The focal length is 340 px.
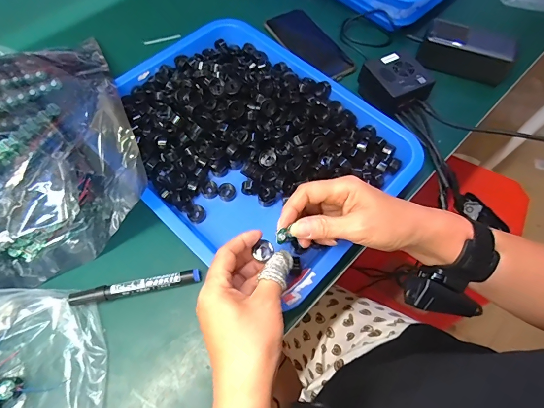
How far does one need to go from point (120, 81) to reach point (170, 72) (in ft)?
0.226

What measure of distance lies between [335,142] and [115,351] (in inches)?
13.45

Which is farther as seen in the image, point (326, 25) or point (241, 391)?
point (326, 25)

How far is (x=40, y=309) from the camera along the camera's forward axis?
1.152 ft

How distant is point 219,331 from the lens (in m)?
0.250

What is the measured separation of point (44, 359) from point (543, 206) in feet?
4.877

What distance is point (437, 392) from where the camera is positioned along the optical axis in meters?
0.283

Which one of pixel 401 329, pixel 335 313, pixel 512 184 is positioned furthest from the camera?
pixel 512 184

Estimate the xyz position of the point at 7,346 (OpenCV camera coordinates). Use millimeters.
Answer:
(-268, 145, 342)

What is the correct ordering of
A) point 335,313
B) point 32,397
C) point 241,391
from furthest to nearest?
point 335,313
point 32,397
point 241,391

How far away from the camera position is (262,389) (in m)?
0.230

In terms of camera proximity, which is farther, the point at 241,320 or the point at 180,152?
the point at 180,152

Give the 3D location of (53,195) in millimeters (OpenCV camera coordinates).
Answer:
(-253, -9, 392)

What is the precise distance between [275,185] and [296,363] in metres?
0.346

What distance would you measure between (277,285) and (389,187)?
0.232 metres

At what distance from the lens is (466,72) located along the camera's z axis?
1.752ft

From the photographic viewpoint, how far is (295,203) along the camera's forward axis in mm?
308

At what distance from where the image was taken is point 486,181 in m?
0.714

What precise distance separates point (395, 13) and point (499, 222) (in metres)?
0.463

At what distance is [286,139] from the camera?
1.341 ft

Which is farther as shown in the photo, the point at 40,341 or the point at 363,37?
the point at 363,37

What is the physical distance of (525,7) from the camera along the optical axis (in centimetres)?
59.2

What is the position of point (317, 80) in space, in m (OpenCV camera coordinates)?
(0.065, -0.175, 0.479)
